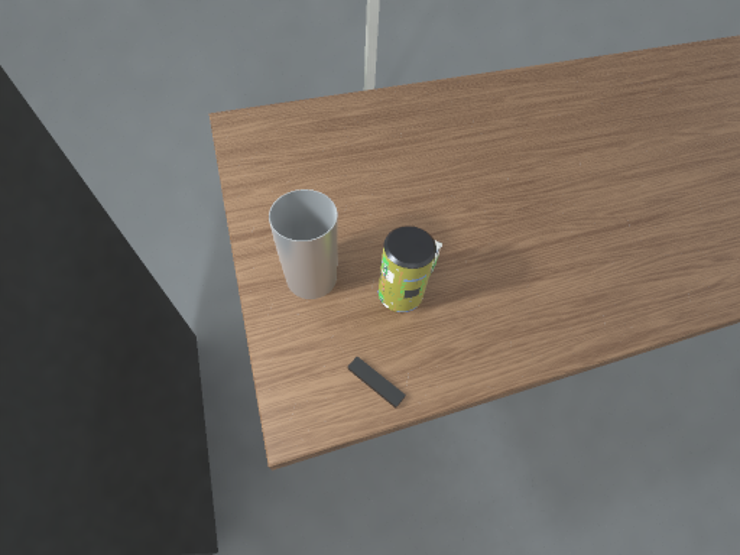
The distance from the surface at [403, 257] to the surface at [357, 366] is 0.157 m.
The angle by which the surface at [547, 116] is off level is 0 deg.
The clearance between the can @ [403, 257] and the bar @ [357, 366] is 0.086 m.
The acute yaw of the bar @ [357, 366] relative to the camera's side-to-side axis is 39 deg.
